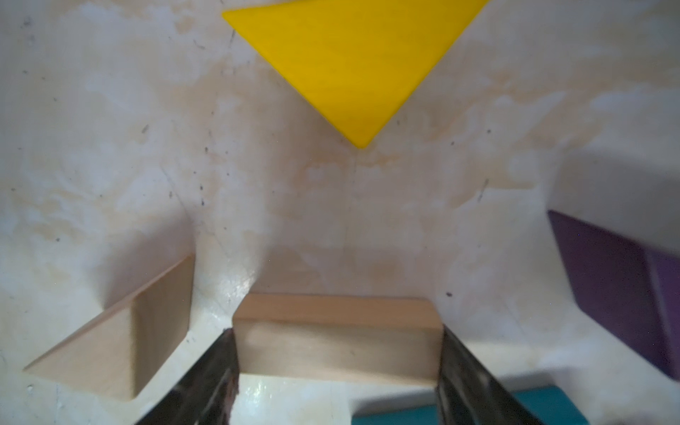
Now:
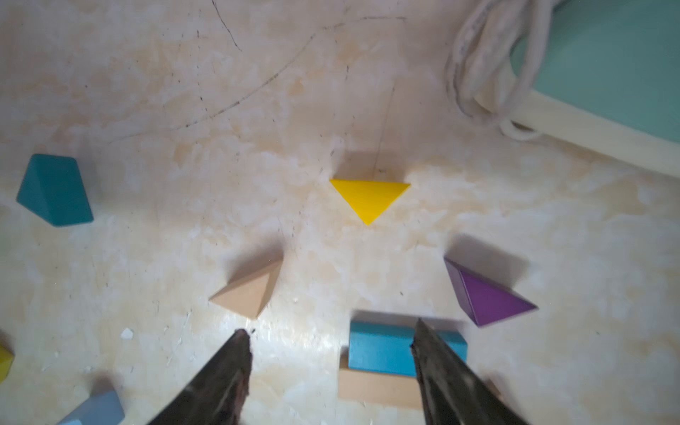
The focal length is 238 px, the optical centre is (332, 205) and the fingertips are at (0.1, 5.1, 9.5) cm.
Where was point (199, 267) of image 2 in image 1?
[43, 286]
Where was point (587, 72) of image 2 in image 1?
out of view
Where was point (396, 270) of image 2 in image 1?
[436, 248]
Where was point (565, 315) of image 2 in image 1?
out of view
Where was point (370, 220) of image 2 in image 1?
[367, 136]
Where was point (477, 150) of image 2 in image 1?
out of view
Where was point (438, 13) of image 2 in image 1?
out of view
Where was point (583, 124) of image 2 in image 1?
out of view
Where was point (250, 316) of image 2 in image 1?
[118, 395]
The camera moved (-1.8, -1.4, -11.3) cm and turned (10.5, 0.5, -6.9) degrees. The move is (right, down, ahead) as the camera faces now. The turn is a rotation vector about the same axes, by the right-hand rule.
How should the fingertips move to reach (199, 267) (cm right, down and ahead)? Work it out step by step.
Match in image 1: (43, 286)
Lens distortion: small
With the camera's turn undone = (43, 286) rotated by (-10.5, -0.5, 6.9) degrees = (6, 300)
Disparity in x = 6 - 199 = -193 px
Pixels from centre = 6 - 332 = -326 px
Depth = (focal length × move right - pixels from centre × move ahead) / disparity = (238 × (-1.8) - (-326) × (-11.3)) / (-193) = (-428.4 - 3683.8) / (-193) = -4112.2 / (-193) = 21.3 cm
Right of the camera ≈ -11.9 cm
Down from the camera ≈ 5.2 cm
From the fingertips = (right, down, depth) - fingertips = (-11.9, 5.2, 21.3) - (0.1, 5.1, 9.5) = (-12.0, 0.1, 11.8) cm
Is that point where the fingertips would close? no
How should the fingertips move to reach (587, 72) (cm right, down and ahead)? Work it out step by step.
Match in image 1: out of view, so can't triangulate
Depth ≈ 11.9 cm
Right of the camera ≈ 12.8 cm
Down from the camera ≈ -6.2 cm
From the fingertips = (right, down, depth) - fingertips = (12.8, -6.2, 11.9) - (0.1, 5.1, 9.5) = (12.7, -11.3, 2.4) cm
Is that point where the fingertips would close? no
